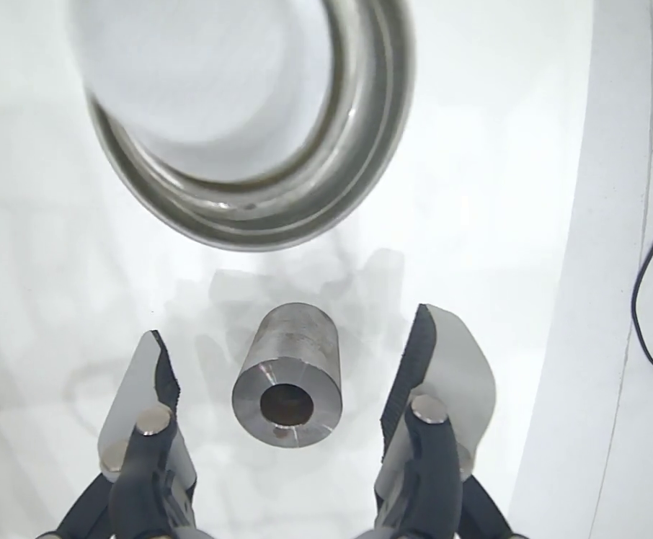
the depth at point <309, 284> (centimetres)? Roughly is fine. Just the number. 15
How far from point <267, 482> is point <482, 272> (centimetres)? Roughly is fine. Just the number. 16
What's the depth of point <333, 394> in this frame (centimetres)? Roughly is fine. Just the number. 11
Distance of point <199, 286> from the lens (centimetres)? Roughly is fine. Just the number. 15
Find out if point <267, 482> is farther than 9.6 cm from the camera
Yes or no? Yes.
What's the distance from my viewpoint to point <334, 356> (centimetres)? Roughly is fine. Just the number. 13
